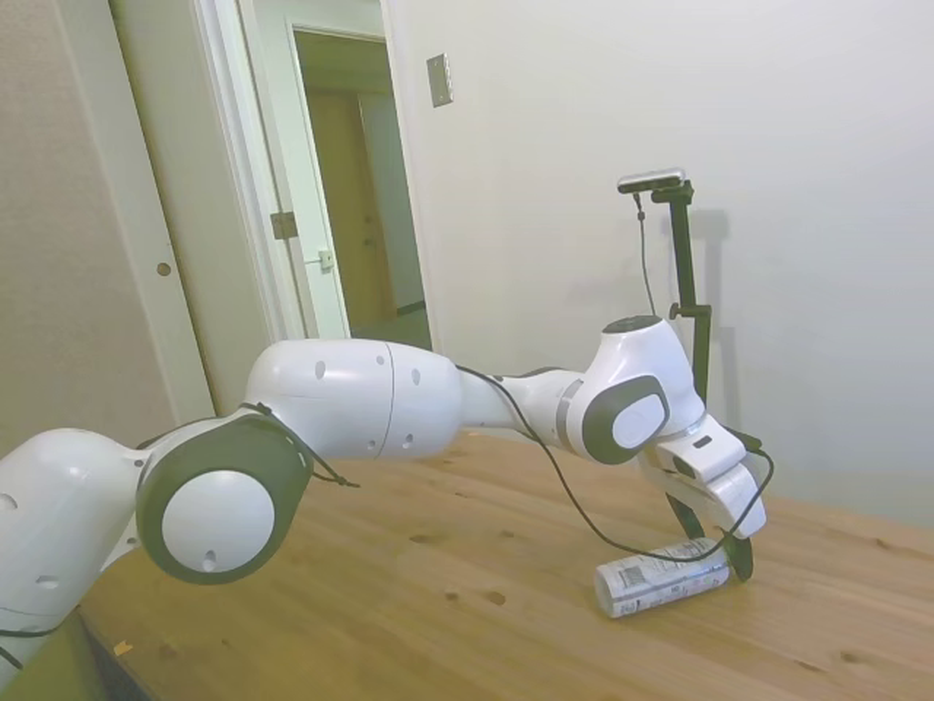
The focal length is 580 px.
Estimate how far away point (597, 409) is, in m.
0.59
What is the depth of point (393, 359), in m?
0.50
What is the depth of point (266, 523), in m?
0.39
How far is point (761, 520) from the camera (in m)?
0.62
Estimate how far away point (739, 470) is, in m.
0.62
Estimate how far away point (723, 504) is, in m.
0.61
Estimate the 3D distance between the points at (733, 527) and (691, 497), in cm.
7.0
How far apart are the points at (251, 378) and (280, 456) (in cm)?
8.5
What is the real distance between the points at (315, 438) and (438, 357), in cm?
12.9
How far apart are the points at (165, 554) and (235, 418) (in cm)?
11.7
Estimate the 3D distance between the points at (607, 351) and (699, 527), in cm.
31.8
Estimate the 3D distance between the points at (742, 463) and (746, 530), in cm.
7.0
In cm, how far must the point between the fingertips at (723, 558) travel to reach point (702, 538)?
4.1
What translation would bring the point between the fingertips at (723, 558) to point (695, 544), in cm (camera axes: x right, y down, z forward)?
-2.2, -0.7, 3.5
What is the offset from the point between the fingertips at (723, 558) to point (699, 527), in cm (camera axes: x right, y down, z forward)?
-1.7, -2.9, 3.3
